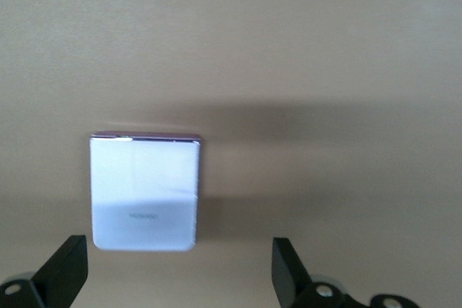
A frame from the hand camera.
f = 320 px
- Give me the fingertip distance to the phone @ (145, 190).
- About 0.073 m
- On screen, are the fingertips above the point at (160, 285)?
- Yes
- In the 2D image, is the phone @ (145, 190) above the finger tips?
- Yes
